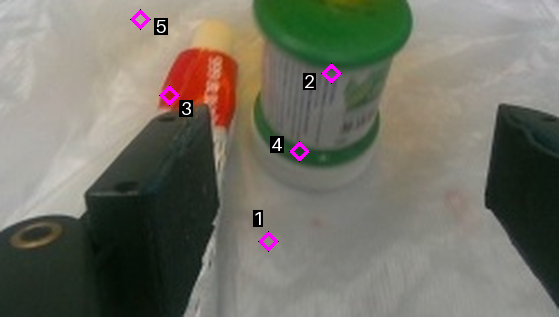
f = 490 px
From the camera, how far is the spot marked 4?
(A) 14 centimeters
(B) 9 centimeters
A
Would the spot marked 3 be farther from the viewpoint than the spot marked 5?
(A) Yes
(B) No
B
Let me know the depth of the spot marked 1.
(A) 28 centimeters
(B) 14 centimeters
B
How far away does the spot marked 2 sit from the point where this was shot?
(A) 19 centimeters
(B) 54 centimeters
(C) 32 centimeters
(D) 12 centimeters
D
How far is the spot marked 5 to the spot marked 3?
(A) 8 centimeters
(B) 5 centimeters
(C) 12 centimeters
B
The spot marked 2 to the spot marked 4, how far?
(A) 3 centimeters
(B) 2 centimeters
A
